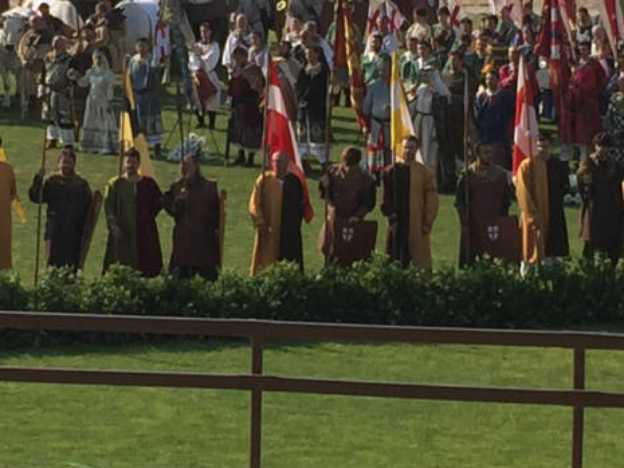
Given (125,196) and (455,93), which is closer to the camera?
(125,196)

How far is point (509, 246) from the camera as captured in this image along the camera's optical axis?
18.4m

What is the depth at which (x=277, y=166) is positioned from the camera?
58.0 ft

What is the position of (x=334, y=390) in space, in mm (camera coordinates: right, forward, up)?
(105, 11105, -730)

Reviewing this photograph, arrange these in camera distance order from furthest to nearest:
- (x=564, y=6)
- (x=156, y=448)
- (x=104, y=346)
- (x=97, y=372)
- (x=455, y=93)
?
(x=564, y=6), (x=455, y=93), (x=104, y=346), (x=156, y=448), (x=97, y=372)

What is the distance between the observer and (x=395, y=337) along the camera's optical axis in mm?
10968

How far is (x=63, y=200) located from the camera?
1737 cm

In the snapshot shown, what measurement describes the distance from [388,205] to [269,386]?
715cm

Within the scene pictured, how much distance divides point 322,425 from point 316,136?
34.4ft

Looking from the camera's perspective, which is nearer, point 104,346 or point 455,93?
point 104,346

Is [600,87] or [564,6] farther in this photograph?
[564,6]

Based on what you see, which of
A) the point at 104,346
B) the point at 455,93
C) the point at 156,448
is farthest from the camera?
the point at 455,93

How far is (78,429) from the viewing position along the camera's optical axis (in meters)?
13.7

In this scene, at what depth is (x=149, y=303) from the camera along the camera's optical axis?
53.9 feet

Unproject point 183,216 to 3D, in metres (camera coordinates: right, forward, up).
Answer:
(-0.93, 17.11, 0.12)

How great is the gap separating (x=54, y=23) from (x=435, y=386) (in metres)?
16.3

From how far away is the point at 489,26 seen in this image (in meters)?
26.7

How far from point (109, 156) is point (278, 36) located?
25.5 ft

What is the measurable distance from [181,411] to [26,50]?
12.8 metres

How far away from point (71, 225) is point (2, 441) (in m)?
4.30

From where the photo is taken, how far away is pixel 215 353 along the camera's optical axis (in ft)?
52.7

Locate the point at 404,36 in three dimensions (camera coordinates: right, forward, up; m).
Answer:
(1.05, 26.79, 2.22)

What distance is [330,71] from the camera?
2420 cm
